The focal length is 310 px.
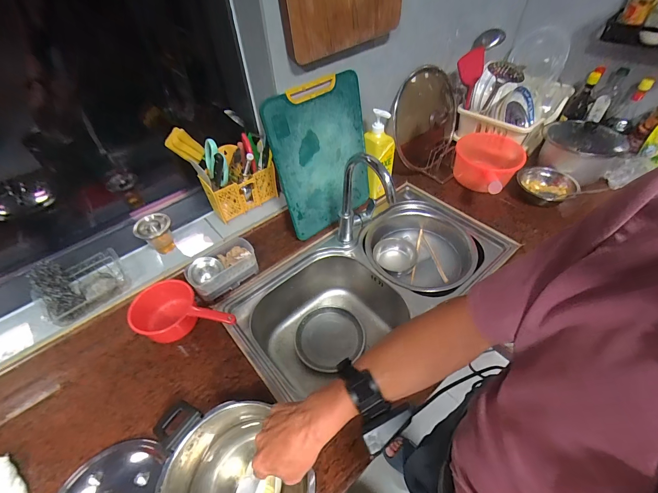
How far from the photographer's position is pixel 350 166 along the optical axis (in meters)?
0.71

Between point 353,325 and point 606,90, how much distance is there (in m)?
1.16

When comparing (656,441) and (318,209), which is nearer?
(656,441)

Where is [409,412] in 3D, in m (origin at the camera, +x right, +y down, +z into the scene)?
(0.099, 0.205, 0.382)

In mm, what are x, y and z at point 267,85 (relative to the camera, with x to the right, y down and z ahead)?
(-149, -387, 744)

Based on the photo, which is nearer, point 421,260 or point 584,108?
point 421,260

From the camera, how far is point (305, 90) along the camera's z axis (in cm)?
72.5

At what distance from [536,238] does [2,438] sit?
130.4 centimetres

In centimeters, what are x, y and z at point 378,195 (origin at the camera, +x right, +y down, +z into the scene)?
(16.3, -16.8, 102.1)

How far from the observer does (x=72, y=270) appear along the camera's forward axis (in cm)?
70.2

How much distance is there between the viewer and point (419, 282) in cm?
91.9

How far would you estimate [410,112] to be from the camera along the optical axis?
1.08 metres

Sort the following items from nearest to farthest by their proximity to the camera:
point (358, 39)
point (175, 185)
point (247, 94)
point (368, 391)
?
point (368, 391)
point (358, 39)
point (247, 94)
point (175, 185)

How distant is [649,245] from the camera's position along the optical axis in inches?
8.24

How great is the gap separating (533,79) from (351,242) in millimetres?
963

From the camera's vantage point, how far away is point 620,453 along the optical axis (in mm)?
198

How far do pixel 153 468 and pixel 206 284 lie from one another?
37.1 centimetres

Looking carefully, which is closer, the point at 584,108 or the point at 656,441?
the point at 656,441

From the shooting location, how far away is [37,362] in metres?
0.65

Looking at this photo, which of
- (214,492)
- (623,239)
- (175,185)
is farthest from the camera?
(175,185)

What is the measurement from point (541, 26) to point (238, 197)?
130.6 centimetres

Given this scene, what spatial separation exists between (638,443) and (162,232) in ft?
2.70

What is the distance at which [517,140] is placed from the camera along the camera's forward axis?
104.1 centimetres
